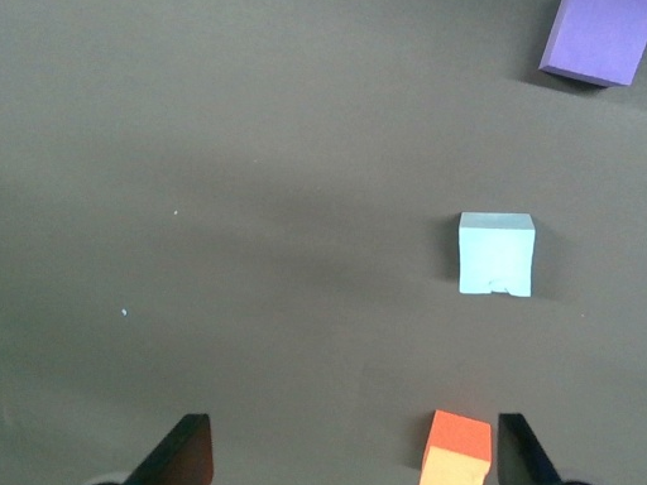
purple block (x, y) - x=599, y=32
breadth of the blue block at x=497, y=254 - 0.061 meters
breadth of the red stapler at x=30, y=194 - not in the image
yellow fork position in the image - no yellow fork in this image
